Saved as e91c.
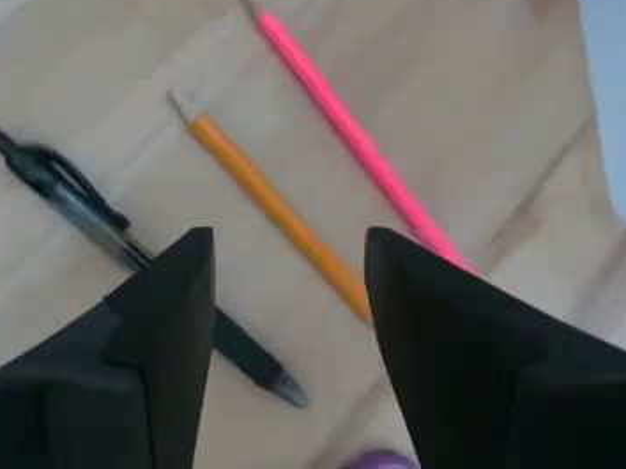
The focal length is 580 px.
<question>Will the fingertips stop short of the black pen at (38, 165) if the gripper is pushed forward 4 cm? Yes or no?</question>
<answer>Yes.</answer>
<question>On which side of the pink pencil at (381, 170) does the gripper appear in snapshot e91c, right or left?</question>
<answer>Left.</answer>
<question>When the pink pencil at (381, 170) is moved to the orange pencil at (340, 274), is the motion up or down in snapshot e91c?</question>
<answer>Down.</answer>
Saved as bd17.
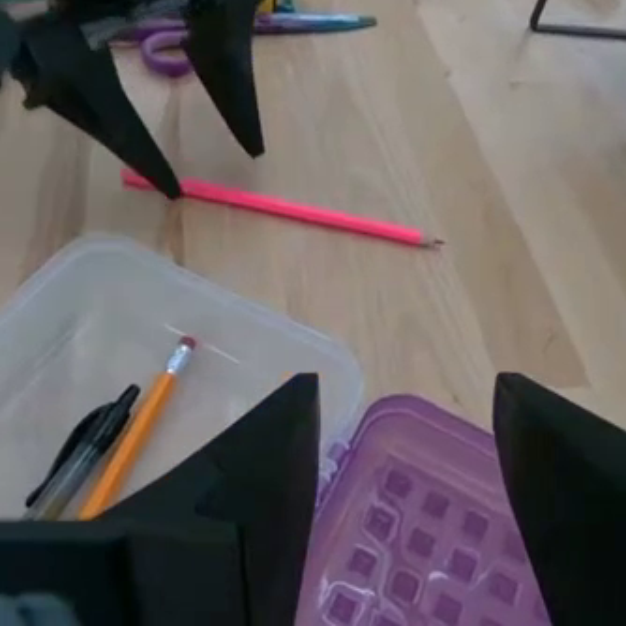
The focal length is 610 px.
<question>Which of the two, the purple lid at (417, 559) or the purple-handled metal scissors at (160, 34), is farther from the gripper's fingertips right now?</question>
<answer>The purple-handled metal scissors.</answer>
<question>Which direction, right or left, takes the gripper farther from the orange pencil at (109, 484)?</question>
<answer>Right.</answer>
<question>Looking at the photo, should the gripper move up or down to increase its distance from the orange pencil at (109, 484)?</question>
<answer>Up.</answer>
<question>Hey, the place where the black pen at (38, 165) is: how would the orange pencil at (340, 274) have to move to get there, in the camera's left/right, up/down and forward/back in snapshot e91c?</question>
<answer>Left by 10.2 cm, up by 4.1 cm and back by 2.6 cm.</answer>
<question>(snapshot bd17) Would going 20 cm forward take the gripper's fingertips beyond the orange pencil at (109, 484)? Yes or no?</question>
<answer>Yes.</answer>
